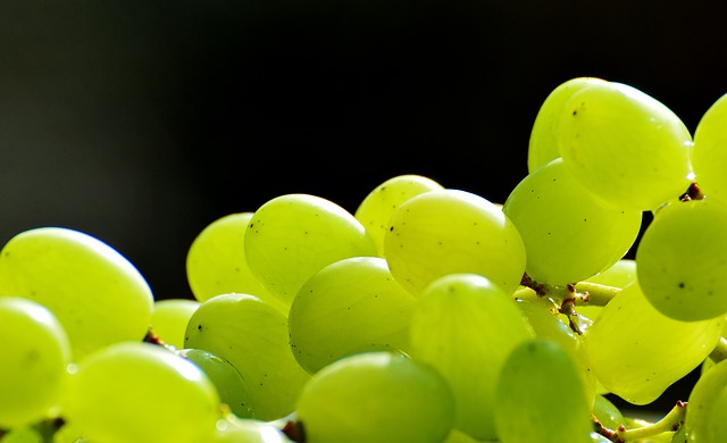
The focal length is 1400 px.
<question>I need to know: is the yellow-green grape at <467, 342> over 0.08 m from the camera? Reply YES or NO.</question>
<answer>YES</answer>
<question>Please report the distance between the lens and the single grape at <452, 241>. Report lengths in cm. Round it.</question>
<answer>roughly 20 cm</answer>
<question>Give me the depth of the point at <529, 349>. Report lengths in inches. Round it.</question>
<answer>roughly 7 in</answer>
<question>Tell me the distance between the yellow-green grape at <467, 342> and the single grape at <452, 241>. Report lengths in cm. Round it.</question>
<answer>roughly 3 cm</answer>
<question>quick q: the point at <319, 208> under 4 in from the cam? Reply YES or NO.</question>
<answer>NO</answer>
